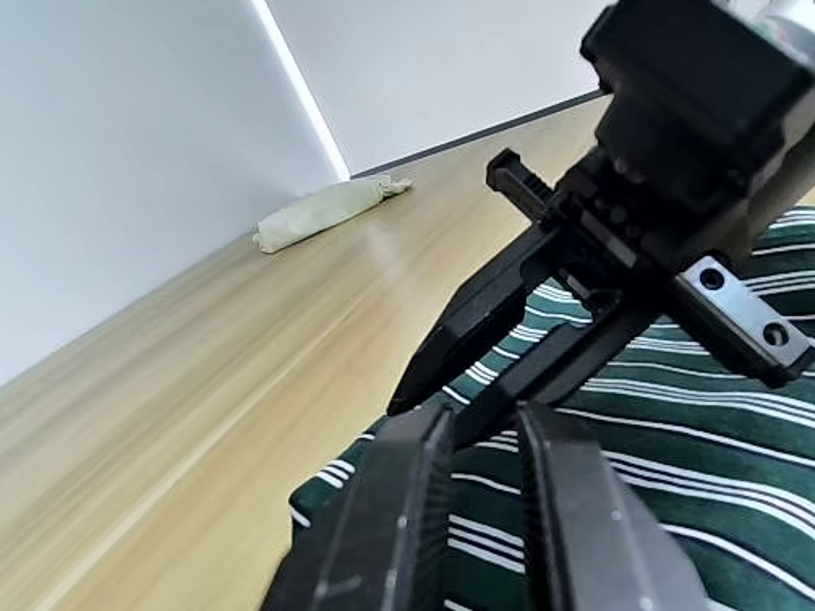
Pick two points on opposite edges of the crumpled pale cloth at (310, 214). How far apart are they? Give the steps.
True size: about 19.7 cm
Opposite edges: (253, 240), (391, 179)
Size in pixels = sqrt((391 - 253)^2 + (240 - 179)^2) = 151 px
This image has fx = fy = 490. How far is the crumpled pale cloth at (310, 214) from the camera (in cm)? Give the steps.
Depth = focal length * true size / size in pixels = 490 * 19.7 / 151 = 63.9 cm
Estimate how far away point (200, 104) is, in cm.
77.0
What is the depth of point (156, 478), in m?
0.284
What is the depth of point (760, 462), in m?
0.144
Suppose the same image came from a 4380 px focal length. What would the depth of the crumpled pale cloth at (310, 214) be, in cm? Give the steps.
Depth = focal length * true size / size in pixels = 4380 * 19.7 / 151 = 571.4 cm
